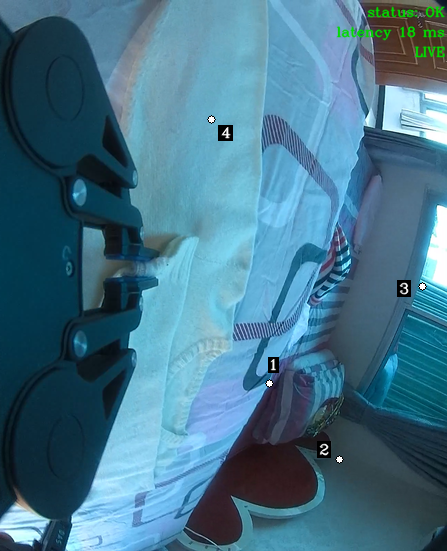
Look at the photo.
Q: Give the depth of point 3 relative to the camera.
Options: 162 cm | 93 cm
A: 162 cm
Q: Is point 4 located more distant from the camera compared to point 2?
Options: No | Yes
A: No
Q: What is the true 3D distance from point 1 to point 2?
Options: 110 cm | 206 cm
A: 110 cm
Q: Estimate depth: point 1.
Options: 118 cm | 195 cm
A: 118 cm
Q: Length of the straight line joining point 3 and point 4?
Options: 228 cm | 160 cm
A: 228 cm
